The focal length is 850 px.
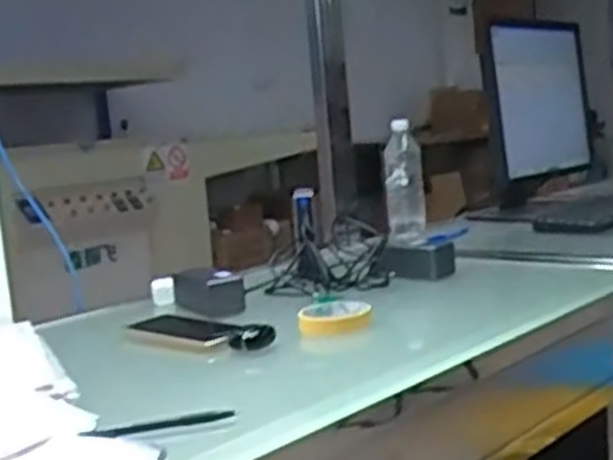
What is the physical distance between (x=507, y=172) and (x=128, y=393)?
88.6cm

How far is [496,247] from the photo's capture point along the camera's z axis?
1.48 metres

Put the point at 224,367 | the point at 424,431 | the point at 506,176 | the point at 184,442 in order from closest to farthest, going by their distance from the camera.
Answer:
the point at 184,442 < the point at 424,431 < the point at 224,367 < the point at 506,176

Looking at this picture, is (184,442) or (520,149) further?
(520,149)

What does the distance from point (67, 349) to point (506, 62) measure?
3.006 ft

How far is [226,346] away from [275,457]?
256 millimetres

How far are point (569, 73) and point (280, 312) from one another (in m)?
0.88

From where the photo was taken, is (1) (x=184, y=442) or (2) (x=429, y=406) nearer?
(1) (x=184, y=442)

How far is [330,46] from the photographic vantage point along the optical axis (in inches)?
56.14

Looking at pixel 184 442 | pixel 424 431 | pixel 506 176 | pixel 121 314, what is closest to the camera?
pixel 184 442

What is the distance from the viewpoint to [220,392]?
0.91 metres

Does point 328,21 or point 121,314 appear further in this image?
point 328,21

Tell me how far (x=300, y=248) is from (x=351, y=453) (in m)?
0.48

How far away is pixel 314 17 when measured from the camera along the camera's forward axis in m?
1.42

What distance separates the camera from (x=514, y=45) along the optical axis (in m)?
1.53

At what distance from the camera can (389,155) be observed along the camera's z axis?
150.7 cm

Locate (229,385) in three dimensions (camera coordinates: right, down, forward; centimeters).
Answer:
(-8.2, 16.5, 90.7)

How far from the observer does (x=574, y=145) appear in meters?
1.69

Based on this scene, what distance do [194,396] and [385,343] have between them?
0.58 m

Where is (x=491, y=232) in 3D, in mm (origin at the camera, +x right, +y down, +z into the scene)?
(325, 4, 1494)

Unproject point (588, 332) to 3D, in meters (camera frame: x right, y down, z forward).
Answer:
(0.336, 0.122, 1.006)

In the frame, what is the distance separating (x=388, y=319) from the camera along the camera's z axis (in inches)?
55.41

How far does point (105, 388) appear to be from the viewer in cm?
94.6
